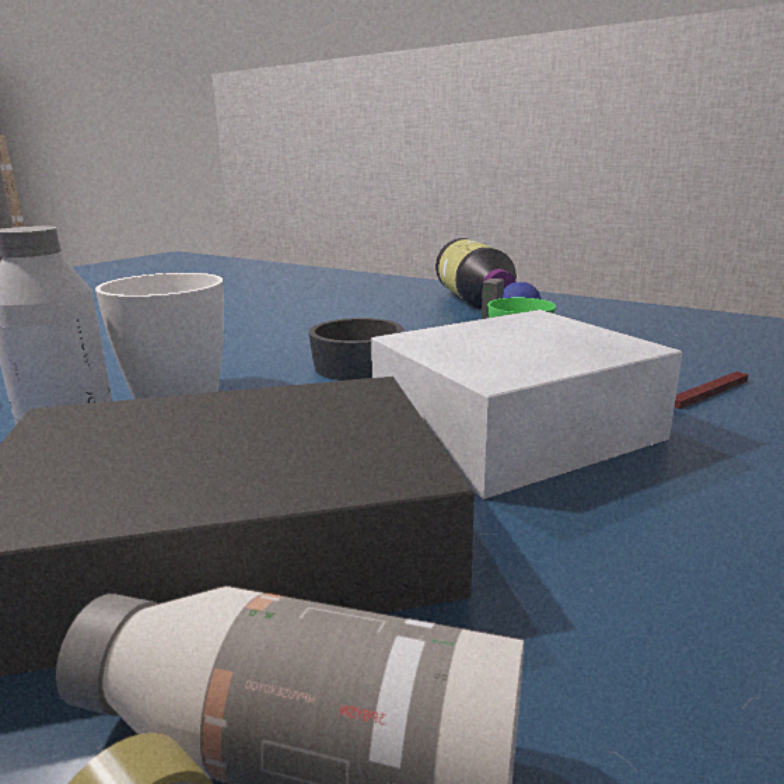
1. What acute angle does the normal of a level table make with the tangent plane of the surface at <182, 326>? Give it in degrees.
6°
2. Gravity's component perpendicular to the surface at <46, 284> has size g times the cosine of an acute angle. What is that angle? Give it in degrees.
59°
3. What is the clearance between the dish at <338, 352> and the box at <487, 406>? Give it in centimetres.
6 cm
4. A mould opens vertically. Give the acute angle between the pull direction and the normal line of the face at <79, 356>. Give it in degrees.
90°
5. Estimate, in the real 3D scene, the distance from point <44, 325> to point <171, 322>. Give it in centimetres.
7 cm
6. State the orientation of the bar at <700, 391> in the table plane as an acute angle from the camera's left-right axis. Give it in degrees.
35°
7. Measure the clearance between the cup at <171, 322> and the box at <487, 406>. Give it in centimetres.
10 cm
